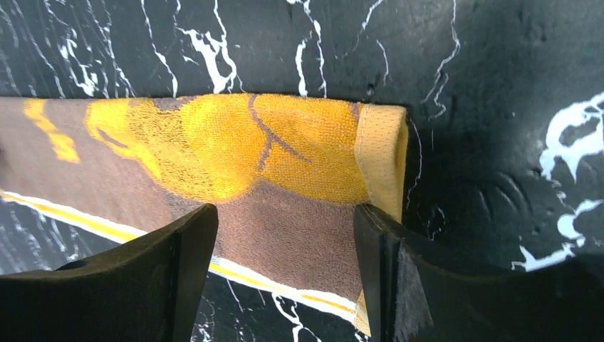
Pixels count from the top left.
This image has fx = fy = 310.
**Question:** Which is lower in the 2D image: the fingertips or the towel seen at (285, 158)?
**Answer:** the fingertips

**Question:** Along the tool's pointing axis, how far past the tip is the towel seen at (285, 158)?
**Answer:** 24 millimetres

